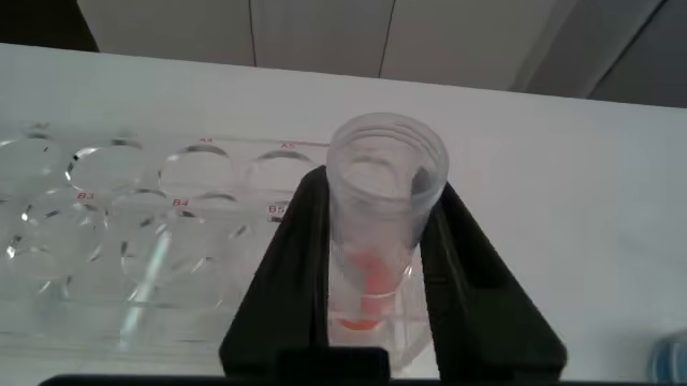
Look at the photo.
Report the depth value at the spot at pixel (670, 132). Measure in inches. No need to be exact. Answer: The depth is 12 inches.
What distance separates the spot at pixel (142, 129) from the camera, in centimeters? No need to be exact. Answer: 25 centimeters.
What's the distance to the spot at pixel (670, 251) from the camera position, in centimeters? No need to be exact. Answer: It's about 22 centimeters away.
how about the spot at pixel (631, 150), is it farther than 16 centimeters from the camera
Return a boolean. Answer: True
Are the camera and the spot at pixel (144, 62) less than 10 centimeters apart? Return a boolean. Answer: False
